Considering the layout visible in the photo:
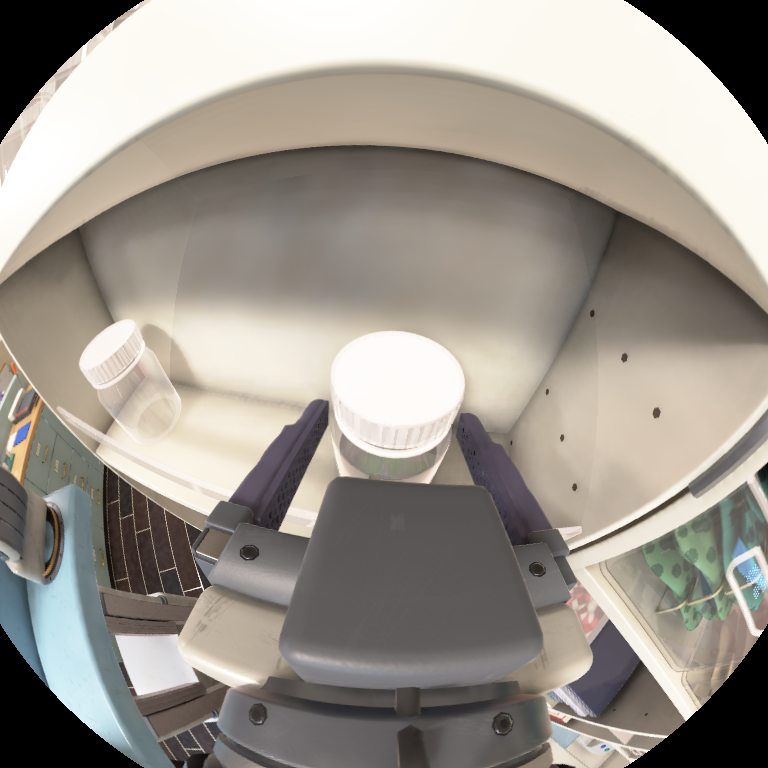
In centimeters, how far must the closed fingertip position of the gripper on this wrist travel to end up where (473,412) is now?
7.5

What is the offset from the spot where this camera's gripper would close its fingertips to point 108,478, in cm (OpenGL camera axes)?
(-217.3, -72.2, -109.6)

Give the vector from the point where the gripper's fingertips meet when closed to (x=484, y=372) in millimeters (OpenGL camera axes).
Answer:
(61, 29, -8)

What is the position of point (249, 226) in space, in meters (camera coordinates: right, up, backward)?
(-0.074, 0.086, -0.120)

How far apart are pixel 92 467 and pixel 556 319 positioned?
247.1 centimetres

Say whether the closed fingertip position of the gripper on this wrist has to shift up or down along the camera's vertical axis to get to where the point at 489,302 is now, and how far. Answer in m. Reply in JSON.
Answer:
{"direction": "up", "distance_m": 0.067}

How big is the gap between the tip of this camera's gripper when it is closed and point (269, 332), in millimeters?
102

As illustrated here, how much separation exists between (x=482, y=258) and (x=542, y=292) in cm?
4.1

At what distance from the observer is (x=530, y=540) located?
68 millimetres

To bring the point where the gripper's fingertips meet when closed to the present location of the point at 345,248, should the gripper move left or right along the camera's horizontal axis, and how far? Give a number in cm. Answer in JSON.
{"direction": "left", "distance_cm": 2.6}

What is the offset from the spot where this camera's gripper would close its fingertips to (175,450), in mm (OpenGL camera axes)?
(-186, -36, -16)

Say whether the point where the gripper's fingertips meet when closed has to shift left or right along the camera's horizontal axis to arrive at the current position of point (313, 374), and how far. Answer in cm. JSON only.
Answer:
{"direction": "left", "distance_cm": 5.8}

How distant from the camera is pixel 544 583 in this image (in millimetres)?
43

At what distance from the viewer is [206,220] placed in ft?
0.379

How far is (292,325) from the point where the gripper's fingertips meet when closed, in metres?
0.088

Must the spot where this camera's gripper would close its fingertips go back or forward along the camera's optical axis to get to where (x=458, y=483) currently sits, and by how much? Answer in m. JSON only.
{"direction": "forward", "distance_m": 0.020}

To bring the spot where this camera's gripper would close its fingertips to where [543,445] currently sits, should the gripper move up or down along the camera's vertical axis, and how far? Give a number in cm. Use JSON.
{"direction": "down", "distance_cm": 1.9}

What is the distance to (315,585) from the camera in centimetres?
2.6

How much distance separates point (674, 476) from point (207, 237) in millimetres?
251

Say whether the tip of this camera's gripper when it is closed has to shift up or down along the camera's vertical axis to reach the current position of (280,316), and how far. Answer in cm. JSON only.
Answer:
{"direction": "up", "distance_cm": 6.5}
